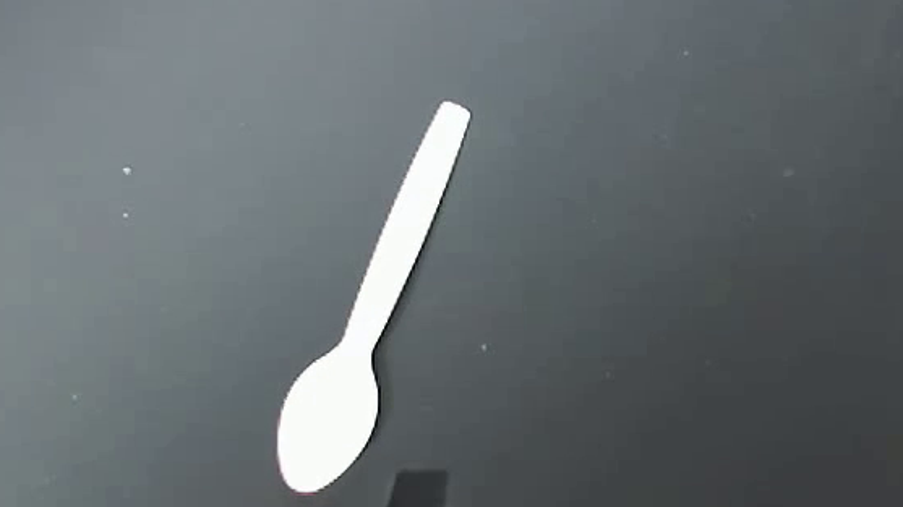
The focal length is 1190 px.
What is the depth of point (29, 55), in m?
0.397
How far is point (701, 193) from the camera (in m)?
0.413
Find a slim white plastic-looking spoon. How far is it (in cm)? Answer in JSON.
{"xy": [329, 404], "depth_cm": 43.2}
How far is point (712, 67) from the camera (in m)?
0.401
